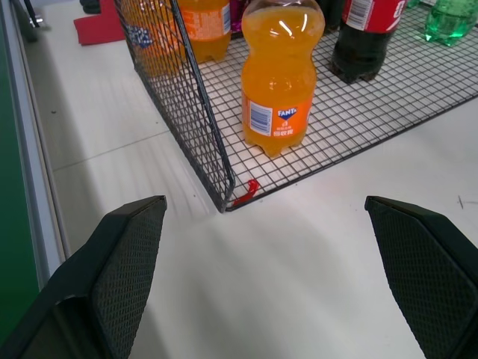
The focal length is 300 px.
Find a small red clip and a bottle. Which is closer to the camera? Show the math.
Small red clip: pixel (252, 186), depth ~ 26.7 cm
Bottle: pixel (280, 75), depth ~ 22.2 cm
Depths: 22.2 < 26.7
Answer: bottle
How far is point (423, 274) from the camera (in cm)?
7.2
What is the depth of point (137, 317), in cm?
7.6
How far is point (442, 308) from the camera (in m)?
0.065
